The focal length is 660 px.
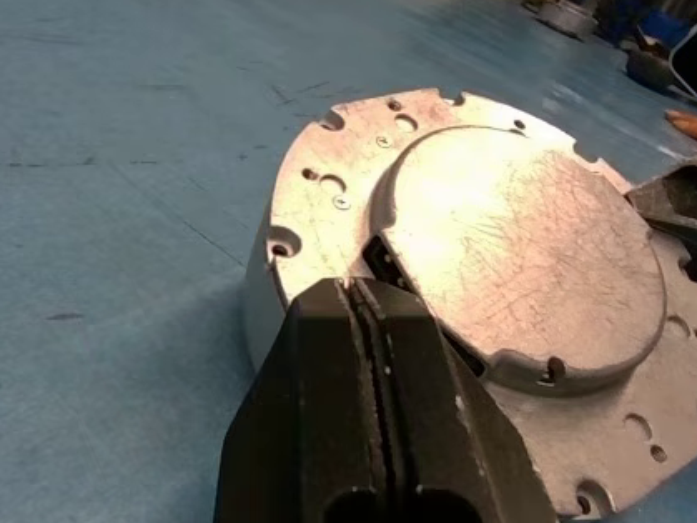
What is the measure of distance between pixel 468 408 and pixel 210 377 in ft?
0.232

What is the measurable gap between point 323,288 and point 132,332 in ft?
0.187

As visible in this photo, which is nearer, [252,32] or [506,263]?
[506,263]

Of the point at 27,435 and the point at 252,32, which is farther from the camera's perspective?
the point at 252,32

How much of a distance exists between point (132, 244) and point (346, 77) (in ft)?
0.728

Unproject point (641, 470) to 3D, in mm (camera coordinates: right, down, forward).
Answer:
(47, 34, 110)

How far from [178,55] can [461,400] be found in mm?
240

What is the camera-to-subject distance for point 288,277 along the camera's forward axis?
0.110 metres

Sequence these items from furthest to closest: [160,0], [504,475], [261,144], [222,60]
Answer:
[160,0] > [222,60] > [261,144] > [504,475]

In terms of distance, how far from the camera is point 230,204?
0.616 ft

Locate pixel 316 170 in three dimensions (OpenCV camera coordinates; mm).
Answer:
(-6, -18, 129)

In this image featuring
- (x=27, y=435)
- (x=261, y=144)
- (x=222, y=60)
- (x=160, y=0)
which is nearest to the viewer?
(x=27, y=435)

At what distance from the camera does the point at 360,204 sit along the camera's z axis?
0.125 meters

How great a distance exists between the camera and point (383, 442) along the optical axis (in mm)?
67

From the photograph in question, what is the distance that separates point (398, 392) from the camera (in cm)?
7.0

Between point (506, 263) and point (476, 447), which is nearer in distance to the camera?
point (476, 447)

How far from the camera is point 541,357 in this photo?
0.108m

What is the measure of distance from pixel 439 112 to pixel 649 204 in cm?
5.3

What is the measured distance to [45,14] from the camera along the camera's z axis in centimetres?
25.2

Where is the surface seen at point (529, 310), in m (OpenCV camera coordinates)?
(0.030, 0.008, 0.113)

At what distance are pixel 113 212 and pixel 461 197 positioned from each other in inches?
3.42

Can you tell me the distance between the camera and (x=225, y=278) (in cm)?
15.7

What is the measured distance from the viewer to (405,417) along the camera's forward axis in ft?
0.220
